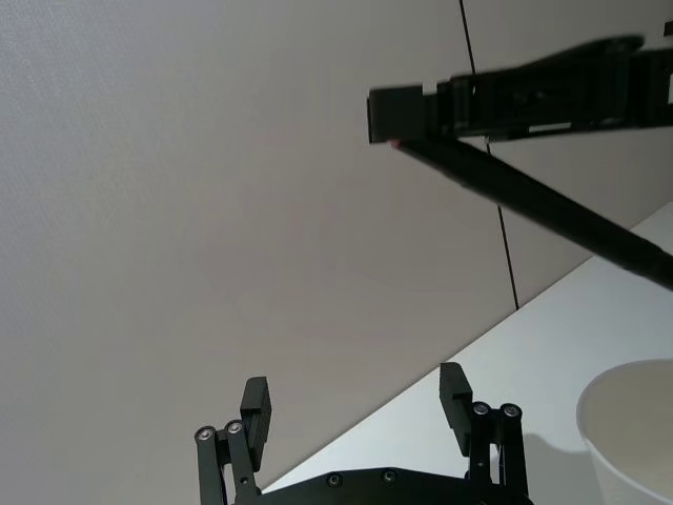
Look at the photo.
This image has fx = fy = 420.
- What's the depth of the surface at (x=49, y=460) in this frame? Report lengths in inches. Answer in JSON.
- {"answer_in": 10.9}
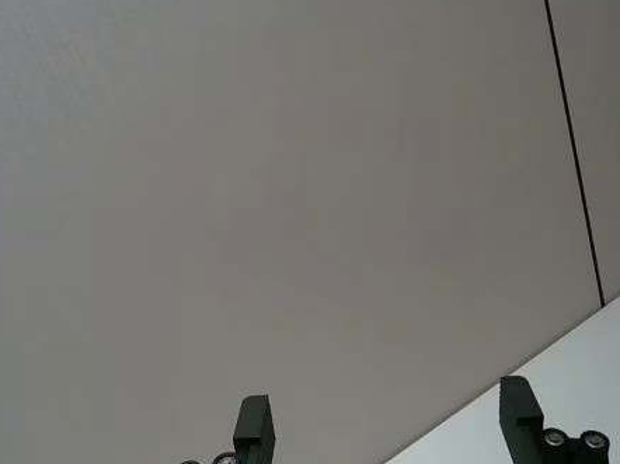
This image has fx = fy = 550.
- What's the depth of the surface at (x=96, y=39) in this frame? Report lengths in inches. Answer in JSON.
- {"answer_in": 11.4}
